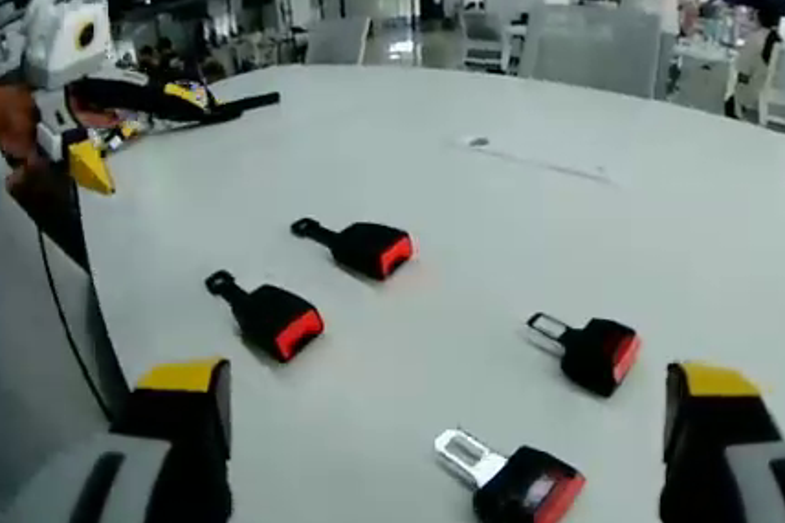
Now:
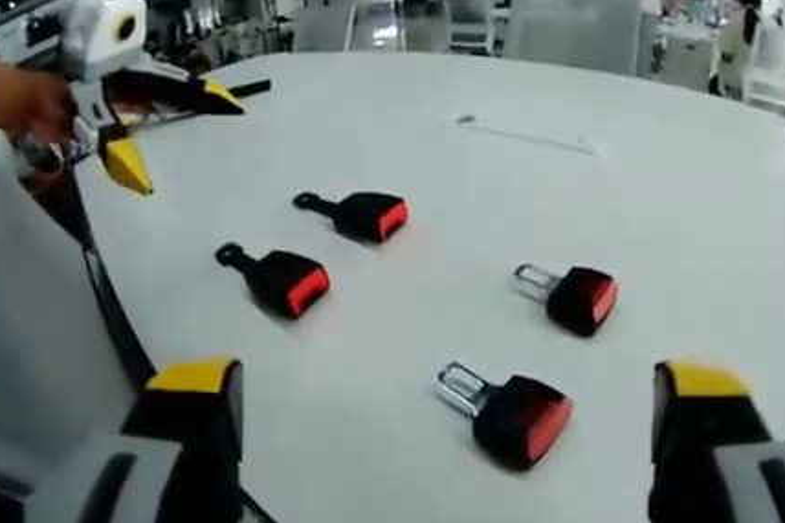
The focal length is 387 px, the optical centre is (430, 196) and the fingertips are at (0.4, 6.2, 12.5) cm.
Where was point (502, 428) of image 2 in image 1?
[506, 504]
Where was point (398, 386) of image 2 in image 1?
[397, 447]
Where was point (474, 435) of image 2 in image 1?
[474, 508]
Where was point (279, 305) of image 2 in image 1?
[269, 346]
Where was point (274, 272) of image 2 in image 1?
[264, 309]
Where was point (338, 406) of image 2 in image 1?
[330, 463]
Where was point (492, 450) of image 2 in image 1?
out of view
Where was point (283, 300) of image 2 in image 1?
[273, 341]
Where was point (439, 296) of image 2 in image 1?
[443, 344]
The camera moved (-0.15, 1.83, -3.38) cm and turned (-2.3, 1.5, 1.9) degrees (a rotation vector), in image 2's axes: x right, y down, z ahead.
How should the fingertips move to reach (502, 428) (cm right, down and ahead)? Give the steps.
Same point in image 1: (506, 504)
Lens distortion: too large to triangulate
Depth by eye ≈ 18.6 cm
Right of the camera ≈ 4.0 cm
Down from the camera ≈ 13.0 cm
Offset = (right, down, depth) − fingertips = (4.0, 13.0, 18.6) − (0.4, 6.2, 12.5) = (3.6, 6.8, 6.1) cm
If I closed now, would that point be between the fingertips? no
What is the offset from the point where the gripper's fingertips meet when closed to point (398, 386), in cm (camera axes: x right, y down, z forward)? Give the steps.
Same point in image 1: (397, 447)
Lens distortion: too large to triangulate
Depth by eye ≈ 24.1 cm
Right of the camera ≈ -2.2 cm
Down from the camera ≈ 12.9 cm
Offset = (right, down, depth) − fingertips = (-2.2, 12.9, 24.1) − (0.4, 6.2, 12.5) = (-2.6, 6.7, 11.6) cm
If I closed now, would that point be between the fingertips? no
